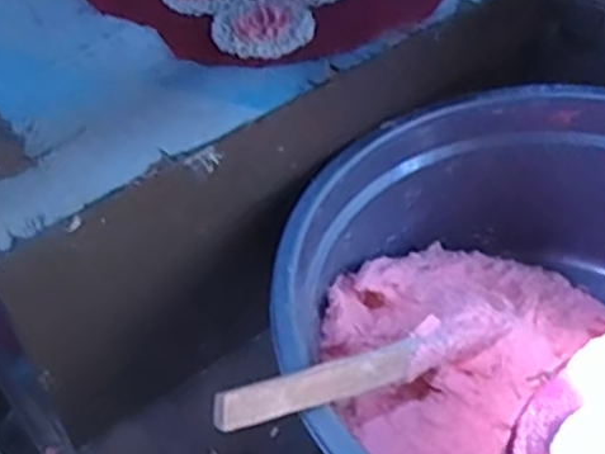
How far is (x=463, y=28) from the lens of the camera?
0.675 meters

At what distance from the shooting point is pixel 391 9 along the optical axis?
2.171ft

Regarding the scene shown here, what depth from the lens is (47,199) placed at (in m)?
0.528

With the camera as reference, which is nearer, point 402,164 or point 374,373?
point 374,373

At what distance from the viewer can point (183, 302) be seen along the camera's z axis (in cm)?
65.4

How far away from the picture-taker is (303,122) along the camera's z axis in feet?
2.006

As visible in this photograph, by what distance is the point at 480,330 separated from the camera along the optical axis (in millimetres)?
584

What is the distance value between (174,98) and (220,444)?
0.290 m

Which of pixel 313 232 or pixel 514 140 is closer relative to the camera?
pixel 313 232

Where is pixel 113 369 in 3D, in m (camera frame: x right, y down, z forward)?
(-0.155, 0.117, 0.647)

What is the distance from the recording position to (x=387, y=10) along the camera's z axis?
0.661 metres

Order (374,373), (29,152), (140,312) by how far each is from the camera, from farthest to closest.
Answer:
(140,312)
(29,152)
(374,373)

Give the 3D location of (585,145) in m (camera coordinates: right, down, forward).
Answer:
(0.236, -0.068, 0.689)

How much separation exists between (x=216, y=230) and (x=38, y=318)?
15.2 centimetres

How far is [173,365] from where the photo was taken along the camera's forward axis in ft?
2.220

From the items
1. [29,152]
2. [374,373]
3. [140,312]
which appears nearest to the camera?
[374,373]

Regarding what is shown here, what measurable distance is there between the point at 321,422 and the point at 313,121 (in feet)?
0.780

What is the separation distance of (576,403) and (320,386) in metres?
0.146

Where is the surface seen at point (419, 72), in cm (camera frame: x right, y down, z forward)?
(9.7, -12.9, 68.1)

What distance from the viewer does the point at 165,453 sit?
66.8 cm

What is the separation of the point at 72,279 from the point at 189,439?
19.8 centimetres

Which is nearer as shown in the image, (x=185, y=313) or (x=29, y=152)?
(x=29, y=152)

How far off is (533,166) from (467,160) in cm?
5.9
